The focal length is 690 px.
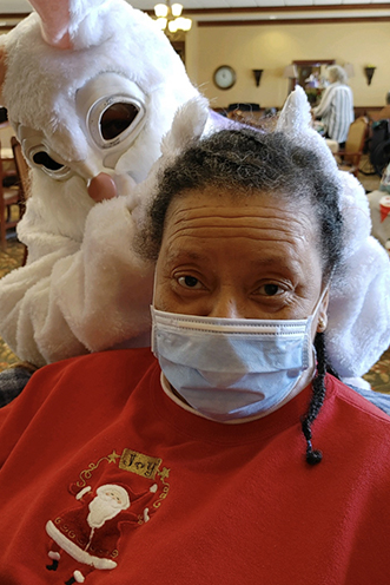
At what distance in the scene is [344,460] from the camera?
0.96 meters

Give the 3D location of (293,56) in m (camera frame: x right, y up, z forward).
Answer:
(2.48, 5.94, 17.72)

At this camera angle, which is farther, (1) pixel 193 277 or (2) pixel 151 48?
(2) pixel 151 48

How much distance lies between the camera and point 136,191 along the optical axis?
132cm

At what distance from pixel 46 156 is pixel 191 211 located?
0.52 m

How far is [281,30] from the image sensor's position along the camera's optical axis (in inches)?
694

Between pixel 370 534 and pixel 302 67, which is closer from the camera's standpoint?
pixel 370 534

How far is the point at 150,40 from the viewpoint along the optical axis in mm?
1454

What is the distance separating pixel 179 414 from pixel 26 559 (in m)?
0.32

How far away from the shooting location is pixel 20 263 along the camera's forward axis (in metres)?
6.12

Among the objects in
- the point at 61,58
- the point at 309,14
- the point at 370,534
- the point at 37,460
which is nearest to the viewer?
the point at 370,534

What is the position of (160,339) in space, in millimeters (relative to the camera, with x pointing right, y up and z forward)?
(-53, -72, 1060)

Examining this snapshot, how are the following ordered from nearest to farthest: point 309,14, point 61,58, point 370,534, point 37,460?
point 370,534, point 37,460, point 61,58, point 309,14

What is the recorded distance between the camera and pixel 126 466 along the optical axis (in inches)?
42.3

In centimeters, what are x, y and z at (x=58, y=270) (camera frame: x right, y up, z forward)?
(-28, 4, 139)

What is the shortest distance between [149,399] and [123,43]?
726mm

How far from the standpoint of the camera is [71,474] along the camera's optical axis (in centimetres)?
109

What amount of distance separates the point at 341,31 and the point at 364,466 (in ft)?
58.9

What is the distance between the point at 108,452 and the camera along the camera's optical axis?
110cm

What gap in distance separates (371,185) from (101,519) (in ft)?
32.8

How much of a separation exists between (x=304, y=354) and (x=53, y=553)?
48 cm

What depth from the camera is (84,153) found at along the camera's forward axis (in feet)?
4.52

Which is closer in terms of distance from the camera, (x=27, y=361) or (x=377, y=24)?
(x=27, y=361)
